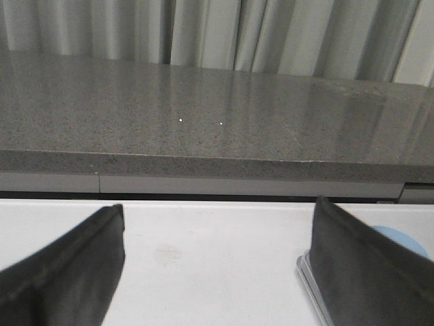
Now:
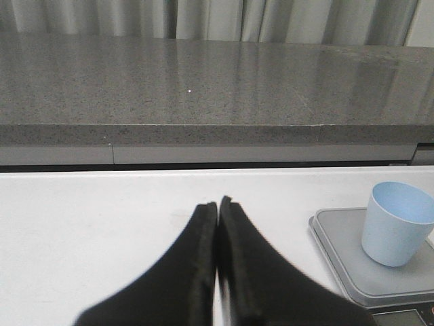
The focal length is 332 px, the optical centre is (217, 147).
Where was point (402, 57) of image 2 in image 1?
[390, 93]
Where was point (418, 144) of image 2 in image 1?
[405, 183]
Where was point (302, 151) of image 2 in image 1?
[291, 185]
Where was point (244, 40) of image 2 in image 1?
[237, 69]
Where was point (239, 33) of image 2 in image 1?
[233, 62]
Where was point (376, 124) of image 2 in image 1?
[365, 163]
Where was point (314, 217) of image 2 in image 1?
[302, 257]
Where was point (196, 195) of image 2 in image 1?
[182, 228]
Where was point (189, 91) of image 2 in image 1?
[180, 120]
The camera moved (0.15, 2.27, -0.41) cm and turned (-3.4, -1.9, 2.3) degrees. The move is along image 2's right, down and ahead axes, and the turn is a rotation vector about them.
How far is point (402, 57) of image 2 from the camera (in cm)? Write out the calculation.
In image 1: (390, 93)
Lens distortion: small
Corrected for the turn = (390, 93) rotated by (3.4, 1.9, -2.3) degrees = (404, 64)
Shift in y = 64 − 57 = 7 px, too small to triangulate
Estimated depth ≈ 107.0 cm
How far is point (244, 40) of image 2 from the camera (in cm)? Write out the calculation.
In image 1: (237, 69)
Lens distortion: small
Corrected for the turn = (237, 69) rotated by (3.4, 1.9, -2.3) degrees = (245, 47)
Shift in y = 47 − 40 = 7 px, too small to triangulate
Estimated depth ≈ 114.8 cm
